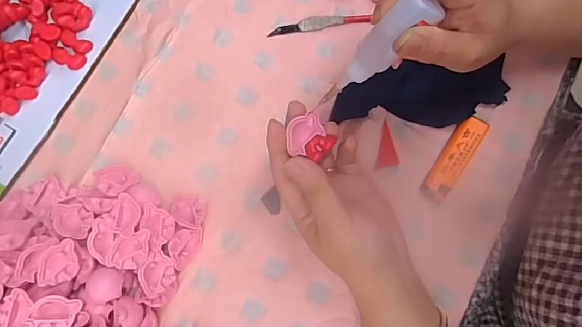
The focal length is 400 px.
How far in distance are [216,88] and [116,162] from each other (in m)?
0.111

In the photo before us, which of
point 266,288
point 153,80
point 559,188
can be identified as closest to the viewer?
point 559,188

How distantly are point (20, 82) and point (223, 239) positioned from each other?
22.8 cm

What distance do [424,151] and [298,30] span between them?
16.2cm

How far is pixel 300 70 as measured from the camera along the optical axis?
38.0 cm

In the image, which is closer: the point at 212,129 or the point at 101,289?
the point at 101,289

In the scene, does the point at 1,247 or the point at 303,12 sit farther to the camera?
the point at 303,12

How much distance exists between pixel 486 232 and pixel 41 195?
0.379 metres

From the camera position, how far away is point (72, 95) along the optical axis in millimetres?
369

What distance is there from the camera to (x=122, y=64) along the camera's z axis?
381mm

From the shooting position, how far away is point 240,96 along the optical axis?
0.377 m

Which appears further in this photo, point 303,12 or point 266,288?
point 303,12

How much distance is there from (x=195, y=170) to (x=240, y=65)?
107 millimetres

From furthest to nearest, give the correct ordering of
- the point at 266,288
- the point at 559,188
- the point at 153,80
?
1. the point at 153,80
2. the point at 266,288
3. the point at 559,188

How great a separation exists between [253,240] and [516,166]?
239mm

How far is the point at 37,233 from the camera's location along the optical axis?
33.4 cm

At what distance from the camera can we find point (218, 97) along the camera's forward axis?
14.80 inches

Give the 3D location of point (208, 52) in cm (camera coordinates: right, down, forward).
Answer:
(-7.8, -10.6, 38.4)

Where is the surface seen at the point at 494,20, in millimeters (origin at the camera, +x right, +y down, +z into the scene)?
(118, -83, 234)

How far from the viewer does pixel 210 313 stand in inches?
13.31

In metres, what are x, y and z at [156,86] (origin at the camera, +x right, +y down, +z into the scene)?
(-0.124, -0.071, 0.373)

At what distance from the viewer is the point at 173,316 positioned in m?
0.337

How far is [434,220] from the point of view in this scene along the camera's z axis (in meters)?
0.344
